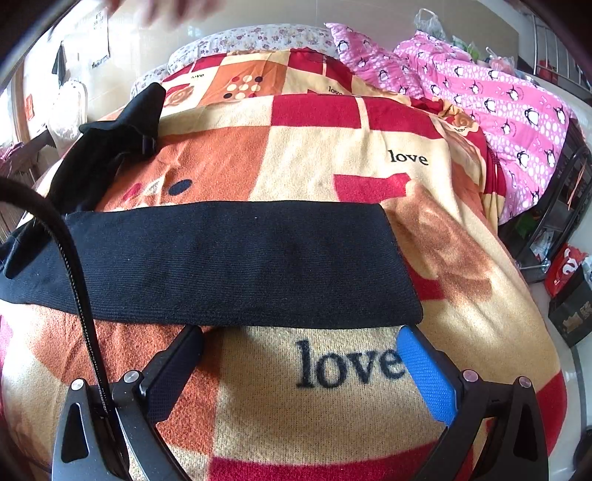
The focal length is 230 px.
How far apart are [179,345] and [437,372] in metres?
0.107

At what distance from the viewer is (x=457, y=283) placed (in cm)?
12.8

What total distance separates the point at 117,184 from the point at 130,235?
0.175m

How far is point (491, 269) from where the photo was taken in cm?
13.1

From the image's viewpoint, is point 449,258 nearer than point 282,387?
No

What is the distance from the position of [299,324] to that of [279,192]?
0.134 metres

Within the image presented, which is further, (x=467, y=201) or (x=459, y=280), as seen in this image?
(x=467, y=201)

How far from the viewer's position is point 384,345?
0.107 metres

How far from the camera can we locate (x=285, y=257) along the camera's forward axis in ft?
0.415

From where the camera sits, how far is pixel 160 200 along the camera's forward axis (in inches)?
7.94

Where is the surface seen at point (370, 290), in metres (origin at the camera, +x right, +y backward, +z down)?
(0.038, -0.114, 0.015)

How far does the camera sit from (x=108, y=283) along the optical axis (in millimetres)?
113

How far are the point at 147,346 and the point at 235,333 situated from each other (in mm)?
55

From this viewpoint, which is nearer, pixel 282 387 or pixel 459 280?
pixel 282 387

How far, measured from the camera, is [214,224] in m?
0.145

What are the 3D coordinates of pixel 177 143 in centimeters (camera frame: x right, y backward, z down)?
(-17.3, -26.6, -17.1)

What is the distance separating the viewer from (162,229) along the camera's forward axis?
14.2 centimetres

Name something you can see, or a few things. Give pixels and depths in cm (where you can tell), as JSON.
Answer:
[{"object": "quilt", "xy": [511, 107]}, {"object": "blanket", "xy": [314, 155], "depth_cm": 24.7}]
